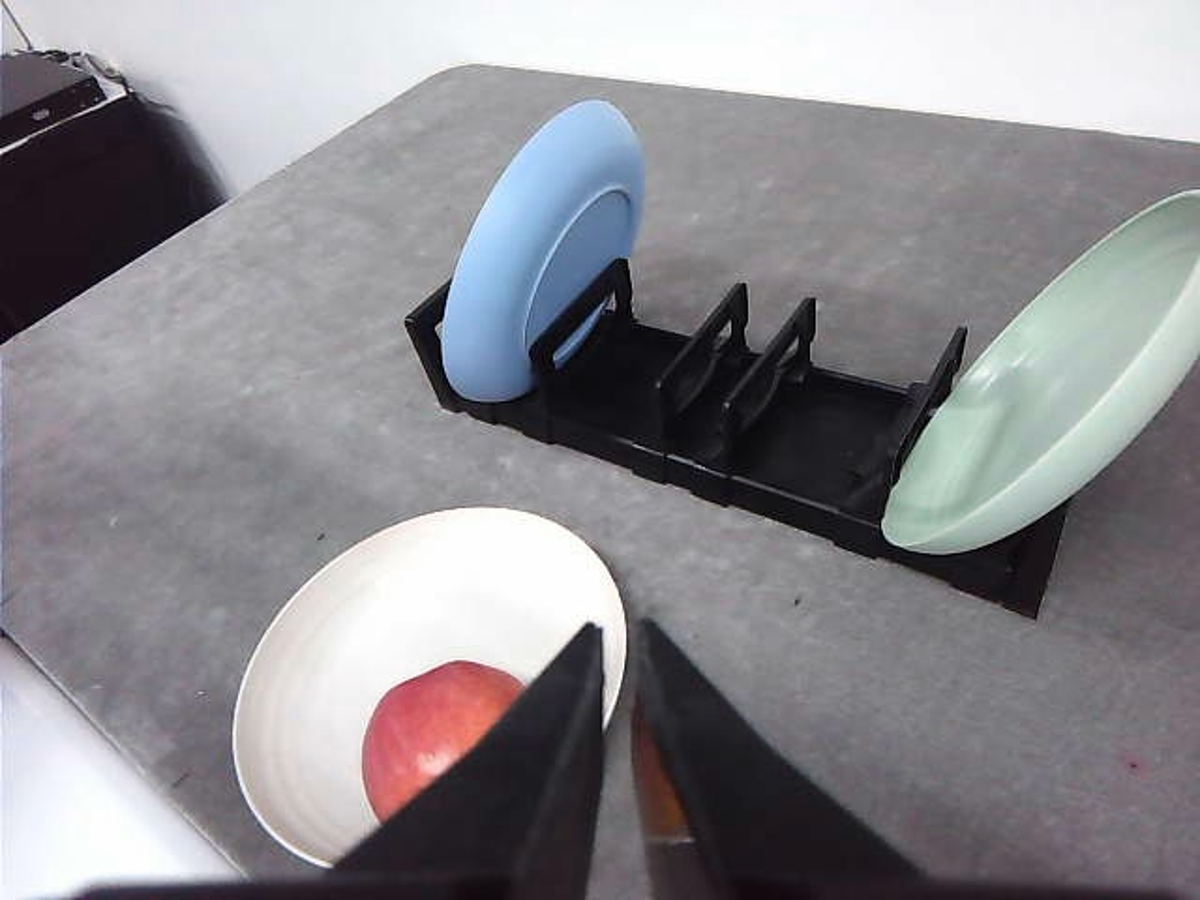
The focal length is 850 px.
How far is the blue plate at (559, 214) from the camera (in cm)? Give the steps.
Physical span ≈ 18.4 cm
Opposite edges: (447, 376), (630, 126)
Span in the image = sqrt((630 - 447)^2 + (376 - 126)^2) = 310 px
Distance = focal length * physical span / span in the image = 850 * 18.4 / 310 = 50.5 cm
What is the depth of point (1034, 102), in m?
0.721
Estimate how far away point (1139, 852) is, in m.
0.336
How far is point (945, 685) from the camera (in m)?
0.398
